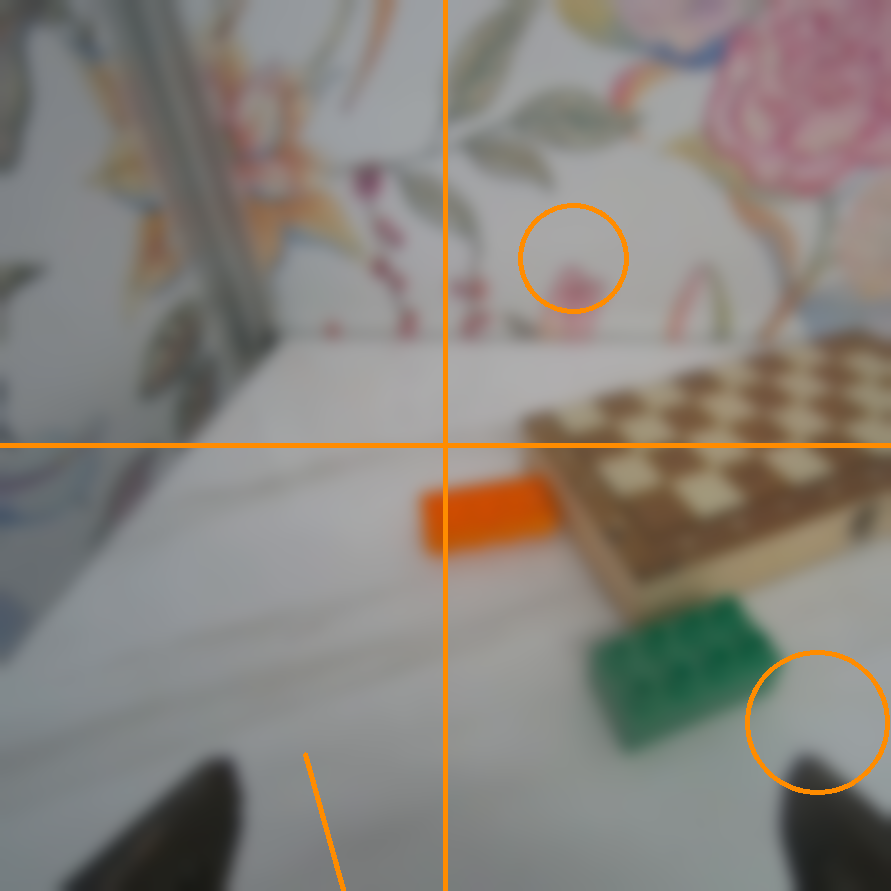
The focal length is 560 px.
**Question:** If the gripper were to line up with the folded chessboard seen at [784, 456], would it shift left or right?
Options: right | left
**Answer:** right

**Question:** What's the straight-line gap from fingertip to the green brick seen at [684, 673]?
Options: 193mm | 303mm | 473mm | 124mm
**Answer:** 124mm

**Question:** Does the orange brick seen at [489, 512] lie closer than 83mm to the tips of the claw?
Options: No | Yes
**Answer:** No

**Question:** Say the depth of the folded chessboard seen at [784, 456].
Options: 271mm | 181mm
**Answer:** 271mm

